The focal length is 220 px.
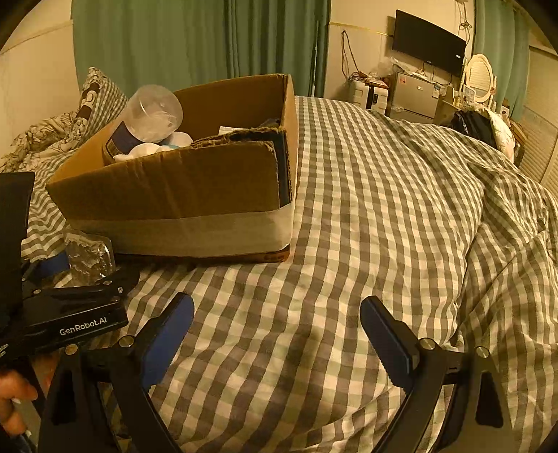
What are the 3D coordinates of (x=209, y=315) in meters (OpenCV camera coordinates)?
(-0.049, 0.063, 0.144)

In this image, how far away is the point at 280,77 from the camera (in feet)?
0.720

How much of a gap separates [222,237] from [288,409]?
0.118m

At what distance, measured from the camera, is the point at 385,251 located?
184 mm

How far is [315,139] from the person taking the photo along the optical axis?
321 mm

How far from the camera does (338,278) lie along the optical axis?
16.5 centimetres

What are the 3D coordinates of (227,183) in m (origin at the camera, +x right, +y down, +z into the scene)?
(-0.027, -0.023, 0.116)

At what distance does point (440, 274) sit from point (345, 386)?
0.136 metres

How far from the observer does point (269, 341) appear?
5.24 inches

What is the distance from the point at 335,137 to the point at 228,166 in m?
0.271

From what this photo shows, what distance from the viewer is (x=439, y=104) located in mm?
1339

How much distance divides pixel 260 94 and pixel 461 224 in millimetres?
299

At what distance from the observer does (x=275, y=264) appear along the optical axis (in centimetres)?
17.1

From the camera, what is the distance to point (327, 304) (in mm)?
154

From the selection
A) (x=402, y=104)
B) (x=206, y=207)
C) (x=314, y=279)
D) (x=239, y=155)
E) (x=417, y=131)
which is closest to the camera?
(x=239, y=155)

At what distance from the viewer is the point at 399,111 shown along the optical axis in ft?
4.529

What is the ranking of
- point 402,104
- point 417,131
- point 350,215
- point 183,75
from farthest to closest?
point 402,104 → point 183,75 → point 417,131 → point 350,215

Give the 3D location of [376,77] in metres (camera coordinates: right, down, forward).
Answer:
(0.790, -1.220, 1.389)

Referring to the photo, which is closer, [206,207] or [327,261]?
[206,207]

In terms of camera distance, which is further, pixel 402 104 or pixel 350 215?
pixel 402 104

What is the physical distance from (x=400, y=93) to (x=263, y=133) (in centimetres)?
179.6

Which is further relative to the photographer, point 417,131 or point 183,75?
point 183,75

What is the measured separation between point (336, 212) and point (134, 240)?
185 millimetres
